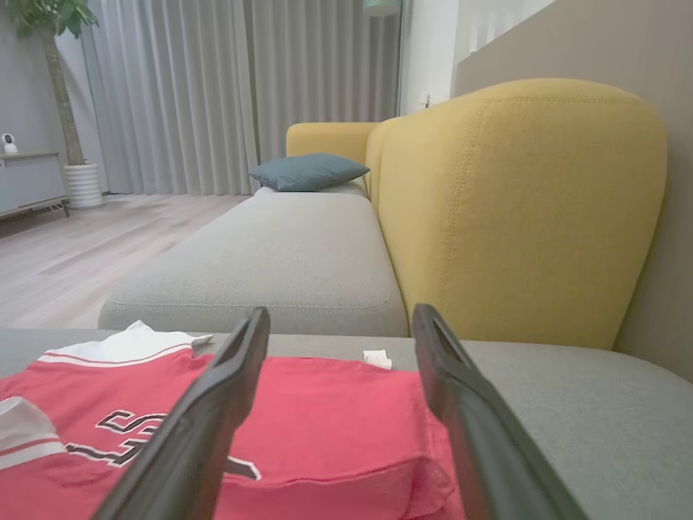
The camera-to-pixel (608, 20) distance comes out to two feet.
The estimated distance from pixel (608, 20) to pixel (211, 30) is twelve feet.
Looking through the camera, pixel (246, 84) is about eleven feet away.
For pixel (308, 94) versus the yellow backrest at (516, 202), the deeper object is pixel (308, 94).
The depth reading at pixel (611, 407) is one foot.
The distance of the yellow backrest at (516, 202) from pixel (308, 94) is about eleven feet.
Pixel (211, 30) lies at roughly eleven feet from the camera.
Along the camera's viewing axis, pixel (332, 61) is eleven feet out.
